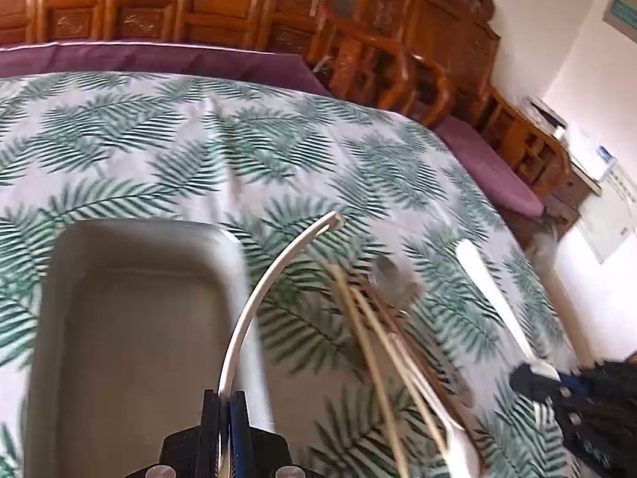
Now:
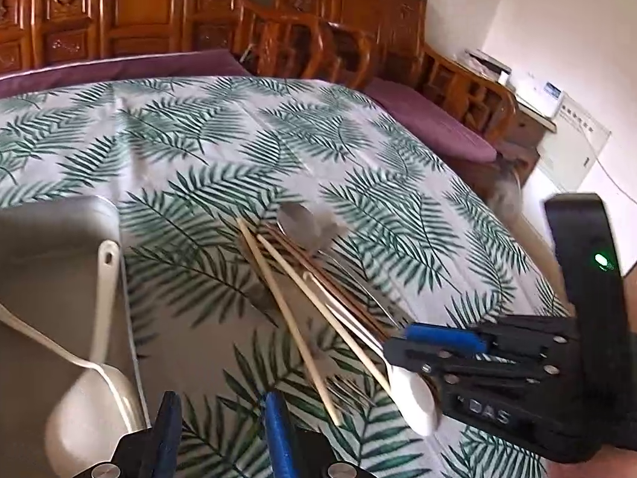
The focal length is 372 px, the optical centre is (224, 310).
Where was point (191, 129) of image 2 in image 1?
[283, 150]
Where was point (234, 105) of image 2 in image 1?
[322, 130]
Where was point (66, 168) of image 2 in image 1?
[158, 170]
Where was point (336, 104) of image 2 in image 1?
[414, 144]
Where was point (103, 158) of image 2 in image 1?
[197, 166]
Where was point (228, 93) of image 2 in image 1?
[315, 114]
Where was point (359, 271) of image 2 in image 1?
[431, 334]
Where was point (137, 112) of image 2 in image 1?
[228, 119]
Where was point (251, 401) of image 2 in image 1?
[337, 453]
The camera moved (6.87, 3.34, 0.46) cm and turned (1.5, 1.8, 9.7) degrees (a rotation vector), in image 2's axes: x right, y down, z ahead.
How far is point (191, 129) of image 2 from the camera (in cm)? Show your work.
Match in image 1: (283, 150)
Lens distortion: too large to triangulate
Estimated depth ~ 42.8 cm
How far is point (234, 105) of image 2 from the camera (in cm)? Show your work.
Match in image 1: (322, 130)
Lens distortion: too large to triangulate
Estimated depth ~ 49.4 cm
